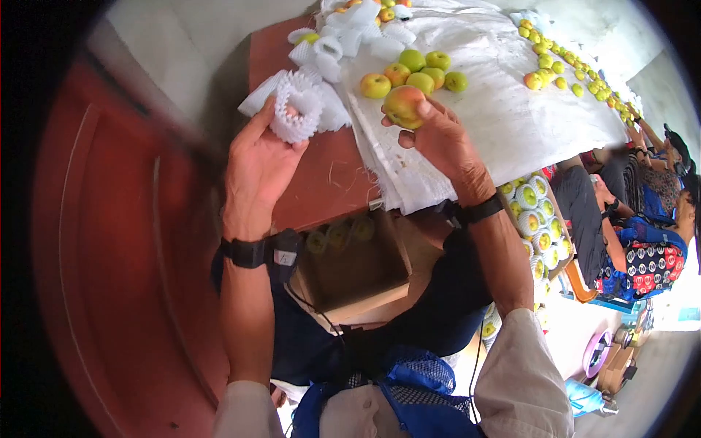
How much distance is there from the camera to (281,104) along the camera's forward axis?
0.626ft

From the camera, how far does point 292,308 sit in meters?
0.477

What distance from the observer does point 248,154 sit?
0.684 feet

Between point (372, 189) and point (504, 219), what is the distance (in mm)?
240

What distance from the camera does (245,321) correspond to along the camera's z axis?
24.1 cm

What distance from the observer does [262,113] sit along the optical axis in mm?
199

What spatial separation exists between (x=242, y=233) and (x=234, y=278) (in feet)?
0.203

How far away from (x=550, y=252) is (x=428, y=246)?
453 millimetres

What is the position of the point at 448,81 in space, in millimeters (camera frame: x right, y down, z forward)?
(187, -350, 438)

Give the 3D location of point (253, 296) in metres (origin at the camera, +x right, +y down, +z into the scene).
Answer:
(-0.153, 0.090, 0.250)

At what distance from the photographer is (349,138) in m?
0.427

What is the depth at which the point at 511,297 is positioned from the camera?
29.4 centimetres

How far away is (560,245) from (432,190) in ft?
1.980

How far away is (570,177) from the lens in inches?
20.13

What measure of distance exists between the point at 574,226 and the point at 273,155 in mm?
939

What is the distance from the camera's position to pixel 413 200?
39.6cm

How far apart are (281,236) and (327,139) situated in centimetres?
26.2

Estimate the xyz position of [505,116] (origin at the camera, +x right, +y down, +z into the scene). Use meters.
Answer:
(0.365, -0.301, 0.479)
